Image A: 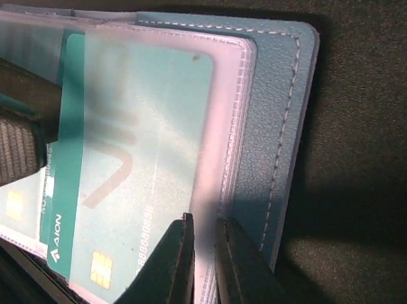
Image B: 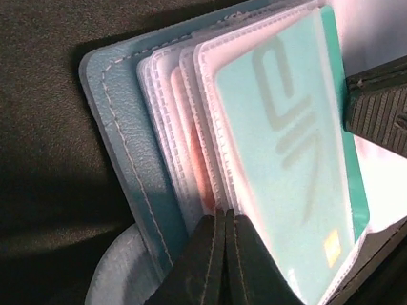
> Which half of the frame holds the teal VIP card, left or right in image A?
left
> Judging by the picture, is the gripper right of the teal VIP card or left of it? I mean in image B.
left
